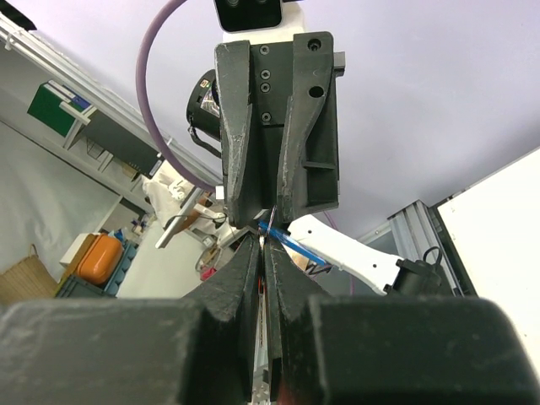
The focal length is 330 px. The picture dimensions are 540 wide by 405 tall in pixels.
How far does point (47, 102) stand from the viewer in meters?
2.487

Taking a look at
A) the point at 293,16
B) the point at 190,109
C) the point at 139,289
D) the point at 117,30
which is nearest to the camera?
the point at 293,16

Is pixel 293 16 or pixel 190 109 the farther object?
pixel 190 109

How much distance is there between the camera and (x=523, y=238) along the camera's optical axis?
563 millimetres

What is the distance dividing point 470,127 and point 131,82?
69.7 cm

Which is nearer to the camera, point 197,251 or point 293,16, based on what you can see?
point 293,16

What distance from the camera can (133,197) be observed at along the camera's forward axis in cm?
305.7

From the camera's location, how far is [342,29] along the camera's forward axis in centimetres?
57.4

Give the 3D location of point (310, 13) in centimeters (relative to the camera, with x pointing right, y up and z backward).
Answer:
(7.1, 32.0, -56.2)

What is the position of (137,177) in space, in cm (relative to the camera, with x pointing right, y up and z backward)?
(-119.1, 21.6, -301.1)

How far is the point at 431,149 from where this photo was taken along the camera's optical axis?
2.321 ft

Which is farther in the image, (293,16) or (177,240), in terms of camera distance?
(177,240)

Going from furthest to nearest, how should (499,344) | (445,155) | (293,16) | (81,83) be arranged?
1. (445,155)
2. (81,83)
3. (293,16)
4. (499,344)

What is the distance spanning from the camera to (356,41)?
1.920ft

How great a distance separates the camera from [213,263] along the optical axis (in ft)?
9.203

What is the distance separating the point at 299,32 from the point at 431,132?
22.51 inches

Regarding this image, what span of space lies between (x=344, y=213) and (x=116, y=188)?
2668mm

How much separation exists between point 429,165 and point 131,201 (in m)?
2.861

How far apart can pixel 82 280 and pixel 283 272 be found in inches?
94.19

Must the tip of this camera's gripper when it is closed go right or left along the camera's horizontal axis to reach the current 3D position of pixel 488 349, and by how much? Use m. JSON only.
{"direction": "right", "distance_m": 0.024}

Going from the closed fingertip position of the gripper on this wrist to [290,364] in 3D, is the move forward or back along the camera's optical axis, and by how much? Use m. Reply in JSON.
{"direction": "back", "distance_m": 0.093}

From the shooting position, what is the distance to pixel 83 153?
2.810 meters

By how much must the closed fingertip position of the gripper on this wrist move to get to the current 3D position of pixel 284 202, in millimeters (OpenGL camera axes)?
(9, 18, 18)

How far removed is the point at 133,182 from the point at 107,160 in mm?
301

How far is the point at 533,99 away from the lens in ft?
2.031

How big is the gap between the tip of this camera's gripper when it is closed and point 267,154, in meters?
0.062

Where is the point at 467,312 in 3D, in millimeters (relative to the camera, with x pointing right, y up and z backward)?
(20, -11, -34)
